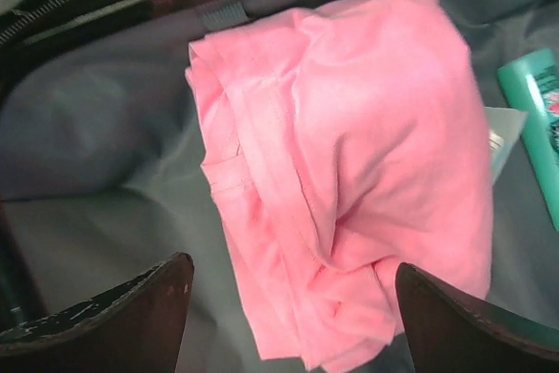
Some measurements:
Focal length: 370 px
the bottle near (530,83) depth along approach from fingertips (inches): 6.3
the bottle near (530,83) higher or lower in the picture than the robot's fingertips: higher
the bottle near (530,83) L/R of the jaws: right
